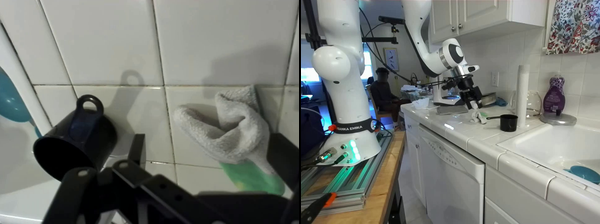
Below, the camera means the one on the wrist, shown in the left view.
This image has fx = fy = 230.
The z-distance from the camera to the tabletop at pixel (x=226, y=40) is 190mm.
Compared with the towel at pixel (x=241, y=136), the sink at pixel (x=11, y=61) is farther from the lens by 78mm.
Relative to the camera, point (x=22, y=196) sits at a depth of 624mm.
The image puts the measuring cup at pixel (x=86, y=134) at a depth of 259mm.
Between the towel at pixel (x=241, y=136) and the measuring cup at pixel (x=86, y=134), the distance is 164mm.
Along the camera's viewing axis, point (x=168, y=44) is 209mm out.
The distance from the camera to point (x=245, y=93) exceeds that to point (x=143, y=144) by 68mm.
distance from the tabletop at pixel (x=226, y=40) to the sink at pixel (x=11, y=61) is roughly 245mm
